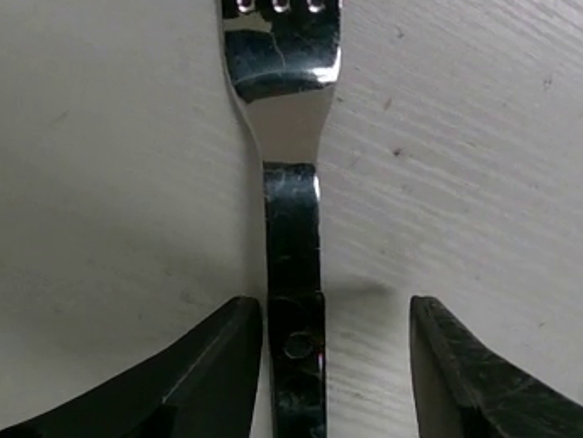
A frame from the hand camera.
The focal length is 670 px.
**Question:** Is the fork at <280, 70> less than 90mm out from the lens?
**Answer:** No.

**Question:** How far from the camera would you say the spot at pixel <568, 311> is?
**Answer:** It's 16.3cm away.

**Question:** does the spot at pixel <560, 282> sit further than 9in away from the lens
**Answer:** No.

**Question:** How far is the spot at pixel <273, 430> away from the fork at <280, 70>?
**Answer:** roughly 8.3cm

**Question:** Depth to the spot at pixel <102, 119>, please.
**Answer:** About 13.6cm from the camera.

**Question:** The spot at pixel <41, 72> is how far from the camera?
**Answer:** The spot at pixel <41, 72> sits about 13.2cm away.

